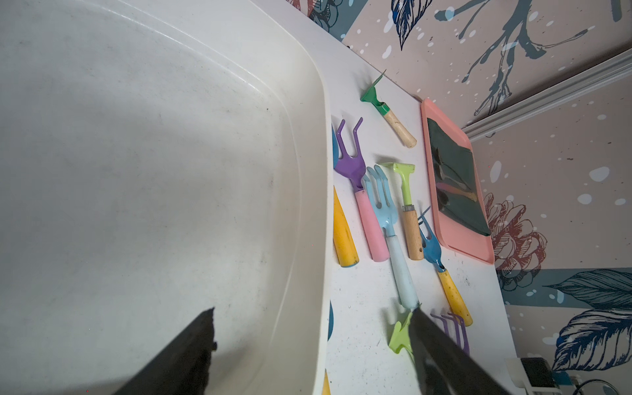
Relative to the end effector, the storage box at pixel (171, 154) falls on the left.
Looking down the gripper's axis, the fingertips are behind the storage box at pixel (171, 154) by 139 mm.
